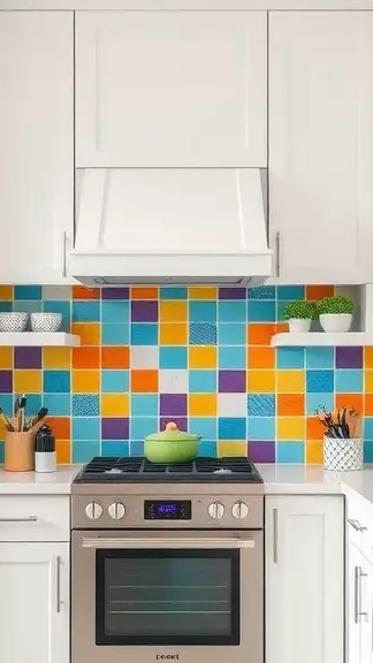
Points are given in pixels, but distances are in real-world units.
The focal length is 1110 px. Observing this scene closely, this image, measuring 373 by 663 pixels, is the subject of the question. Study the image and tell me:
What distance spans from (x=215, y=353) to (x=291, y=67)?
1137 millimetres

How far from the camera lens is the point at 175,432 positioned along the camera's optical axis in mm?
4137

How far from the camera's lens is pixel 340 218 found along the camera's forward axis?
4.13m

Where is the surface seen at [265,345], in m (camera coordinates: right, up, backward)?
(0.32, -0.06, -4.45)

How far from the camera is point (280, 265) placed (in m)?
4.12

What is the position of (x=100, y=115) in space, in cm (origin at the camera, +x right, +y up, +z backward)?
(-32, 79, -414)

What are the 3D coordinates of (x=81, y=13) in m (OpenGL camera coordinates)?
(-0.39, 1.17, -4.14)

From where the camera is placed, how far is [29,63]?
4.14 m

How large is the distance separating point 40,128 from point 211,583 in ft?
5.81

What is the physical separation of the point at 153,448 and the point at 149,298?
67cm

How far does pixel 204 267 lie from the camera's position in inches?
153

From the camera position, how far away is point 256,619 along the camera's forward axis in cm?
379

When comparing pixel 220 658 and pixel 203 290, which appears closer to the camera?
pixel 220 658

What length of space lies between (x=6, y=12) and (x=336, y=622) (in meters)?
2.51

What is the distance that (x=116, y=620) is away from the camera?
12.4 ft

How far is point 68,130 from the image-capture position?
4136mm

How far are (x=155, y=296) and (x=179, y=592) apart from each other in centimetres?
124

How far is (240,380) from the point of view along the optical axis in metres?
4.44

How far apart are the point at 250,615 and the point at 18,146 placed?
1.90 m
